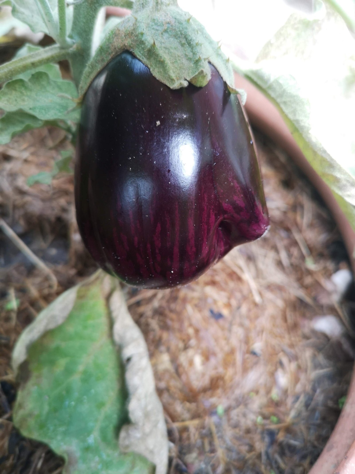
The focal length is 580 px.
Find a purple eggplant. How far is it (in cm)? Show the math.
Position in the image: (164, 175)
Endpoints: (130, 53), (187, 281)
Apparent size = sqrt((187 - 130)**2 + (281 - 53)**2) = 235 px
Actual size ~ 12.0 cm
Distance from the camera = focal length * actual size / apparent size = 580 * 12.0 / 235 = 29.6 cm
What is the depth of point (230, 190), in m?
0.31
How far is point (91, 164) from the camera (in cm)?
30.0
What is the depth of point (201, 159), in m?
0.29
